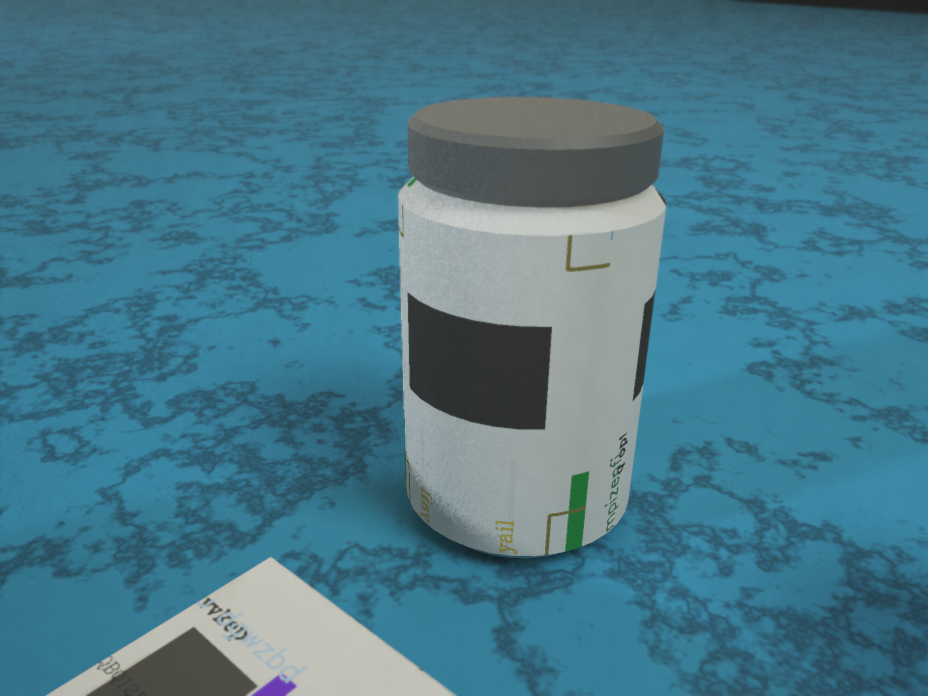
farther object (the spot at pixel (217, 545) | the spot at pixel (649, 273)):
the spot at pixel (217, 545)
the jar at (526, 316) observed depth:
17.7 centimeters
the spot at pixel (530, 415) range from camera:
18.9 centimeters
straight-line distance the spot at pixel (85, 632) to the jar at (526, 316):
13.3 centimeters
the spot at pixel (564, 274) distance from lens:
17.3 centimeters
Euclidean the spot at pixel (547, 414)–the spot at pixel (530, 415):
0.4 centimeters
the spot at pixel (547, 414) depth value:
18.9 centimeters
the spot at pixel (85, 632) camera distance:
19.0 centimeters
